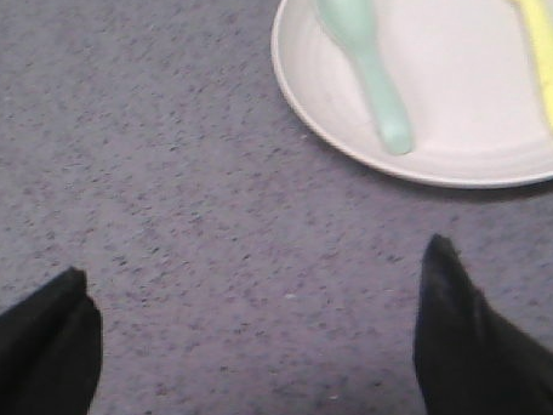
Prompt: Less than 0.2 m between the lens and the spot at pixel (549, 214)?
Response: no

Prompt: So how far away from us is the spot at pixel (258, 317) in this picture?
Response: I'd estimate 0.307 m.

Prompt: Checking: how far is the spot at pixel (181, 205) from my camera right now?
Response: Roughly 0.350 m.

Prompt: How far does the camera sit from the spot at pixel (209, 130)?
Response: Depth: 0.374 m.

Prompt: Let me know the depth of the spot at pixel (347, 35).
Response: Roughly 0.372 m from the viewpoint.

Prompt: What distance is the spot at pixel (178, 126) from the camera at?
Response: The spot at pixel (178, 126) sits about 0.380 m away.

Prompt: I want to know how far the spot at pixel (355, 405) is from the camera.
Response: Roughly 0.277 m from the viewpoint.

